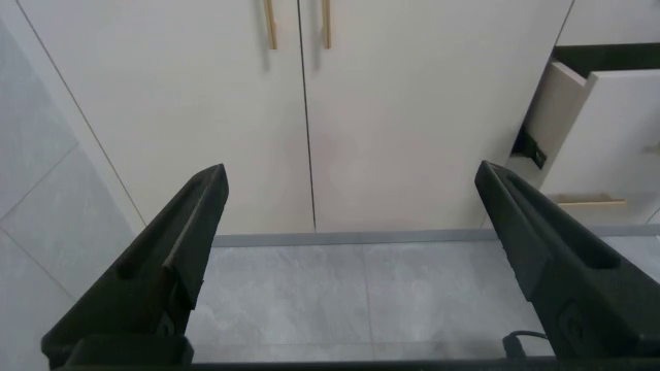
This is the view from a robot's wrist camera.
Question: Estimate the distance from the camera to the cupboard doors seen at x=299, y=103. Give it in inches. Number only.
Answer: 23.8

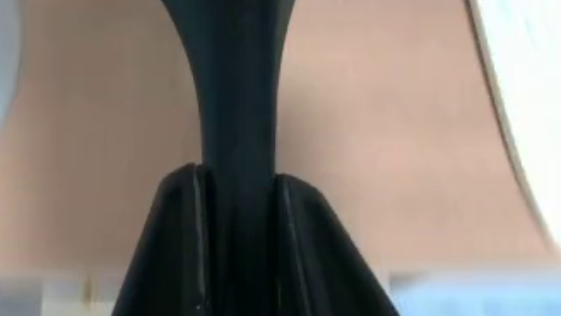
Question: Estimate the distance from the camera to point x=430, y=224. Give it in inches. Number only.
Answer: 10.1

